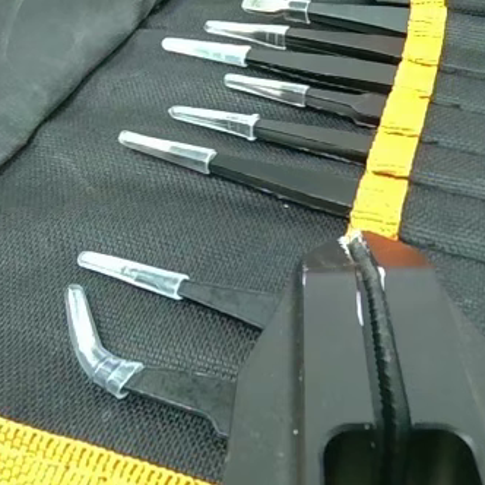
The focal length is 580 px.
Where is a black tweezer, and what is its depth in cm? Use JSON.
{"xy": [320, 190], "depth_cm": 12.2}
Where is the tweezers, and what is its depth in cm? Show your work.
Position in the image: (357, 18)
Opposite edges: (242, 6), (406, 22)
Size in the image = √((406 − 242)² + (22 − 6)²) = 165 px
Physical size ≈ 5.0 cm
Depth = focal length × physical size / size in the image = 580 × 5.0 / 165 = 17.6 cm
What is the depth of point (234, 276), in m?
0.111
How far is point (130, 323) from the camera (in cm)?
10.5
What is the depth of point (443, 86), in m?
0.144
